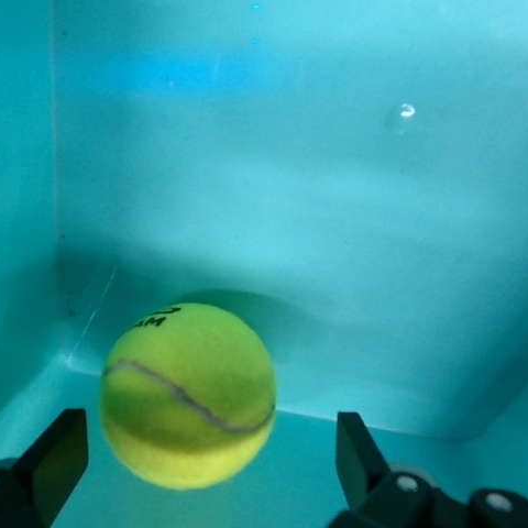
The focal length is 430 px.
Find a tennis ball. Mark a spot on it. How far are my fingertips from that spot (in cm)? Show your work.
Where the fingertips would meet: pixel (215, 420), depth: about 16.4 cm
Tennis ball: pixel (188, 393), depth: about 13.7 cm
Ahead = object depth - fingertip depth = 13.7 - 16.4 = -2.7 cm
Right of the fingertips: about -0.7 cm
Down from the fingertips: about -1.9 cm
Total distance = sqrt(ahead^2 + right^2 + down^2) = sqrt((-2.7)^2 + (-0.7)^2 + (-1.9)^2) = 3.4 cm
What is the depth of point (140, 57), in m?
0.130
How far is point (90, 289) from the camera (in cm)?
18.1
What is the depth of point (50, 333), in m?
0.186
